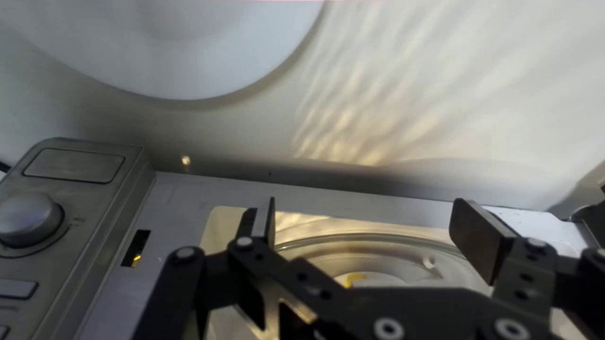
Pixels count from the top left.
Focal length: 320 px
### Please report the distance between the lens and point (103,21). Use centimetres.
18.5 centimetres

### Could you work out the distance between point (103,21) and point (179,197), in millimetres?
126 millimetres

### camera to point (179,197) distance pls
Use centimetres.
24.9 centimetres

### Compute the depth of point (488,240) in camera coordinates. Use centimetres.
13.1 centimetres

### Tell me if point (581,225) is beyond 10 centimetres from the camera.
yep

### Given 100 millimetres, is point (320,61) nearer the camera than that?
nope

